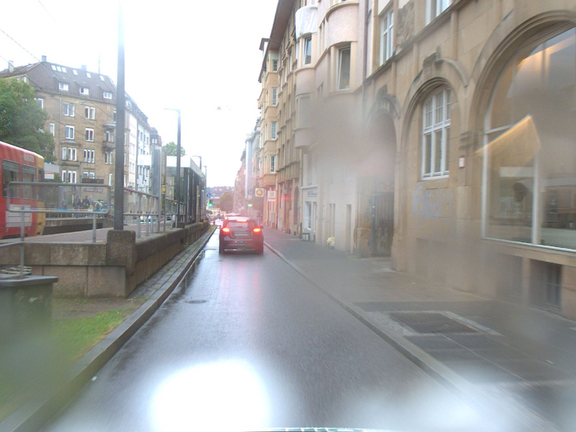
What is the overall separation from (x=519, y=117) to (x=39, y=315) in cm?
880

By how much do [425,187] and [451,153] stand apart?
1704mm

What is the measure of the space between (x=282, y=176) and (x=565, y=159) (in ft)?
121

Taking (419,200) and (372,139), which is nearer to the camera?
(419,200)

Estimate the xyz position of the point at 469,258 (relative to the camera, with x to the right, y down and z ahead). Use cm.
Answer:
(349, 78, 1116)

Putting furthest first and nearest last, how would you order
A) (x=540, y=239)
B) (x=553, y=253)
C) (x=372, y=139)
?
(x=372, y=139) > (x=540, y=239) > (x=553, y=253)

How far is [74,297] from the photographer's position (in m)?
9.41

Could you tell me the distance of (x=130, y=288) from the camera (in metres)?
9.82

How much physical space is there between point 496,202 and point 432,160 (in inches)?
116

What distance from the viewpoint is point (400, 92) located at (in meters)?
16.3

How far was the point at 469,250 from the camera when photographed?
11221mm

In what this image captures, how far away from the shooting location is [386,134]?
65.8 feet

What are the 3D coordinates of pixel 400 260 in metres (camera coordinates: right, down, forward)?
(3.00, 1.14, 15.57)

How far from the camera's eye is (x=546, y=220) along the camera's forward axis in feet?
36.5

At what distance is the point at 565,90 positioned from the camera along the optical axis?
11080 millimetres

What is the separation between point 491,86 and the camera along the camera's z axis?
1079cm

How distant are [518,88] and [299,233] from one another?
87.2 ft

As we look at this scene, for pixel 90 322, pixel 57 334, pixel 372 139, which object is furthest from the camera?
pixel 372 139

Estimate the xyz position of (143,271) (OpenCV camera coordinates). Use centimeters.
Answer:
(-281, 103, 1129)

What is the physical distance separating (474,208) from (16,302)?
27.0 feet

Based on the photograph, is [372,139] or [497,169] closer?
[497,169]

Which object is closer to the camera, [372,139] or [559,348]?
[559,348]

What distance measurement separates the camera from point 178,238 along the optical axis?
1783 centimetres
